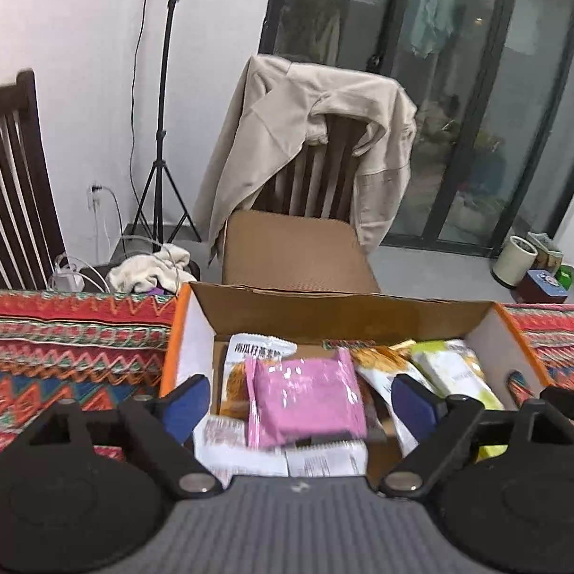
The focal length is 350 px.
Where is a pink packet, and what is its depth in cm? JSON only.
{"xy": [298, 399], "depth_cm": 25.6}
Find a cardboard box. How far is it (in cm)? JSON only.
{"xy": [211, 313], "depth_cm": 30.7}
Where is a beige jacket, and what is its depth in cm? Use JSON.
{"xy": [282, 100], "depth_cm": 81.1}
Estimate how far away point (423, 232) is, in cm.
205.7
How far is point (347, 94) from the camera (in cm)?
82.6
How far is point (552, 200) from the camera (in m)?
2.069
